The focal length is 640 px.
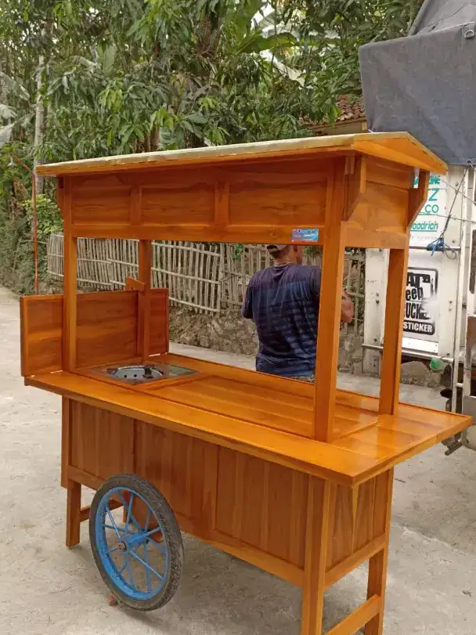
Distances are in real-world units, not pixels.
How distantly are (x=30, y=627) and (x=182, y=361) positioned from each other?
1.78m

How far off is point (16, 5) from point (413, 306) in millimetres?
8317

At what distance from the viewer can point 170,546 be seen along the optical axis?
3.03 meters

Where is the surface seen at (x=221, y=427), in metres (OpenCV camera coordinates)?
(-0.07, 0.49, 2.85)

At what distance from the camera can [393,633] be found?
3301 mm

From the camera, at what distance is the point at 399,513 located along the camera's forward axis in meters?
4.74

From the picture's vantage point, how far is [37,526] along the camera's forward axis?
438 centimetres

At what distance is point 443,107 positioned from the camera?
393 centimetres

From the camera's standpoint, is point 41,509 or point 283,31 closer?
point 41,509

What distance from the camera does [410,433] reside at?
2884mm

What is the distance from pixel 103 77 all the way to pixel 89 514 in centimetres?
673

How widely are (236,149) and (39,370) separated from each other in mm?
1840

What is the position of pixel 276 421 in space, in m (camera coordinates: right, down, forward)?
(0.18, 0.48, 2.99)

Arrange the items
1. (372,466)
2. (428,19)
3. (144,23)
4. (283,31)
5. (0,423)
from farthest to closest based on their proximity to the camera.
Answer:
(283,31)
(144,23)
(0,423)
(428,19)
(372,466)

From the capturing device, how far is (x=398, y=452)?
8.58ft

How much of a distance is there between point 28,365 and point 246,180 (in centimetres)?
166

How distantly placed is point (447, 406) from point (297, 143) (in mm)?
2352

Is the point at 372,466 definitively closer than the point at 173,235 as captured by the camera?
Yes

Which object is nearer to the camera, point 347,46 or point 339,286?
point 339,286

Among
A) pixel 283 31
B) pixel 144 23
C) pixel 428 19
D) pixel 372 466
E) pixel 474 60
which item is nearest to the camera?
pixel 372 466

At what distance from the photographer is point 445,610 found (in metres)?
3.50

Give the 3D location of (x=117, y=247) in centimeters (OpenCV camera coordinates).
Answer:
(-240, -141, 1287)

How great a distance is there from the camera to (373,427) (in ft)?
9.73
